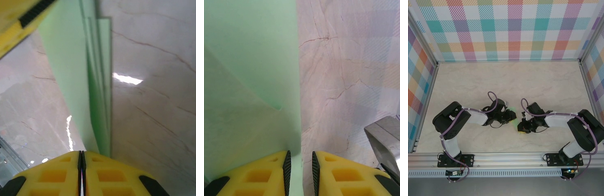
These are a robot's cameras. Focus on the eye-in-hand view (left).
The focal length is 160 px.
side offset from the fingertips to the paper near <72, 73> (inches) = 0.2 left
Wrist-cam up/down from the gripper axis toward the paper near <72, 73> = up
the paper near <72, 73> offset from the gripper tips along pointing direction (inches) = 0.4
